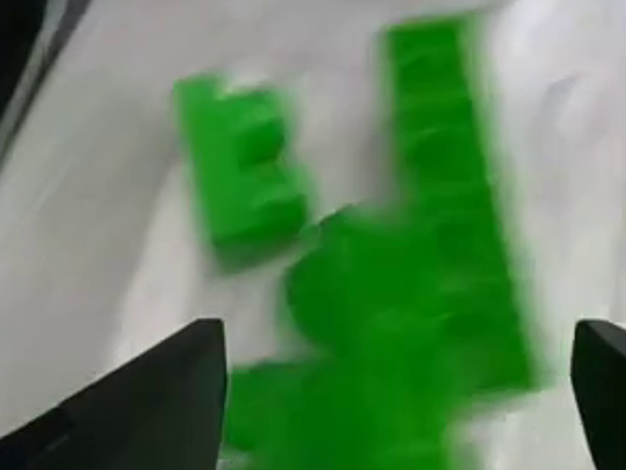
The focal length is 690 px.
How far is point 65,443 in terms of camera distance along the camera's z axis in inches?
2.62

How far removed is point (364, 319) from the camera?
0.179 meters

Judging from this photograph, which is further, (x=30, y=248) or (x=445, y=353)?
(x=30, y=248)

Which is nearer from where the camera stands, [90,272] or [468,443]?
[468,443]

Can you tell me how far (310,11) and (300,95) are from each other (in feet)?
0.132

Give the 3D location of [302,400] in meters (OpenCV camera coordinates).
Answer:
(-0.003, 0.045, 0.187)

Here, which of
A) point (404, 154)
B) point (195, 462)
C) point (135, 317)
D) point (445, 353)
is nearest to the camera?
point (195, 462)

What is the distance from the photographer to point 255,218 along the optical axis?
0.226m

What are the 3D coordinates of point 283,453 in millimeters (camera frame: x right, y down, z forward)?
(-8, 59, 185)

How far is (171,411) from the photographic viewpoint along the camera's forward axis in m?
0.079

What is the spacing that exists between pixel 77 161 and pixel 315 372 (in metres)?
0.149

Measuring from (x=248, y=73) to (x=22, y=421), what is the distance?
15.8cm

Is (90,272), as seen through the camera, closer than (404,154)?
No

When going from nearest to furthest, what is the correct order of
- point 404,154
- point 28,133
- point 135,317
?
1. point 404,154
2. point 135,317
3. point 28,133

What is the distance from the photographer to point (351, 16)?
0.286 metres

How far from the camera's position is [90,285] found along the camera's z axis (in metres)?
0.261

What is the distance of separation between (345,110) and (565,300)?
0.110 meters

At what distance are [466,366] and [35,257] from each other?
173mm

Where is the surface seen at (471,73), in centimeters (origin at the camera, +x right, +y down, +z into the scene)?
(4.9, -5.0, 21.4)

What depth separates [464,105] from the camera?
0.687 ft

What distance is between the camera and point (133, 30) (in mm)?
300

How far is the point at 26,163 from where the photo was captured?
28.4cm

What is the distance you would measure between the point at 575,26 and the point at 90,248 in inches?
8.21
